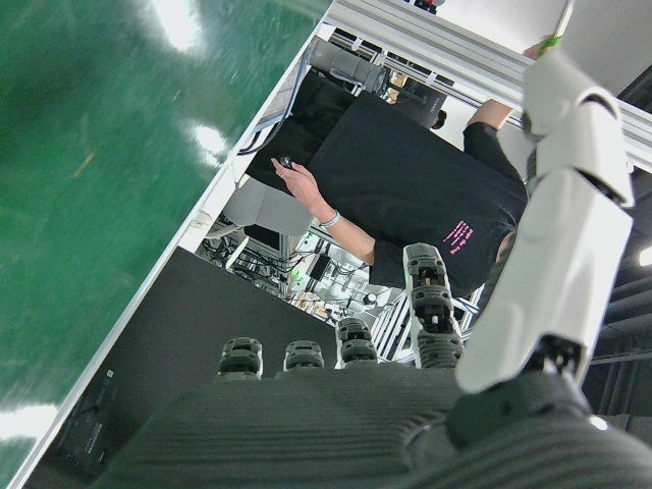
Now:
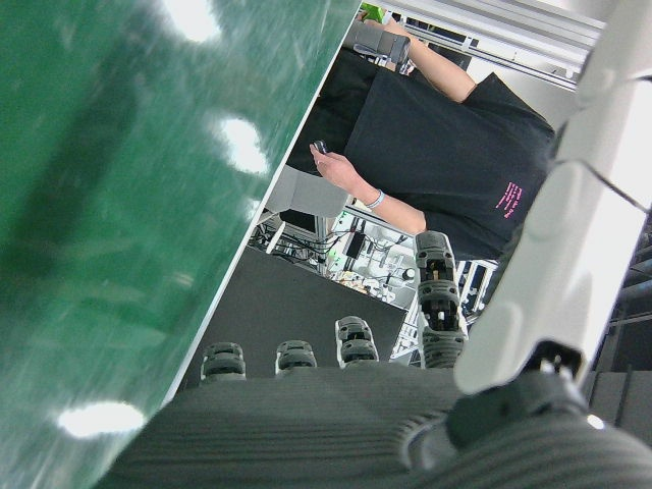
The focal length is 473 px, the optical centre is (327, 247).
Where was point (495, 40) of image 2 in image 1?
[455, 73]
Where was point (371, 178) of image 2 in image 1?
[331, 198]
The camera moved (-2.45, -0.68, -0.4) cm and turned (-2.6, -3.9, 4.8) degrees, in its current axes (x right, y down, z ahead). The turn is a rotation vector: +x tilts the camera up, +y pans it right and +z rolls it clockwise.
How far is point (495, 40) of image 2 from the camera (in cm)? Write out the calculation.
Match in image 1: (455, 73)
Lens distortion: small
With the camera's turn undone = (455, 73) rotated by (2.6, 3.9, -4.8) degrees = (476, 32)
Parallax in x = 476 - 495 = -19 px
Pixels from centre = 476 - 327 = 149 px
Depth = (focal length * move right - pixels from centre * move ahead) / parallax = (473 * (-2.45) - 149 * (-0.4)) / (-19) = (-1158.85 - (-59.6)) / (-19) = -1099.25 / (-19) = 57.9 cm
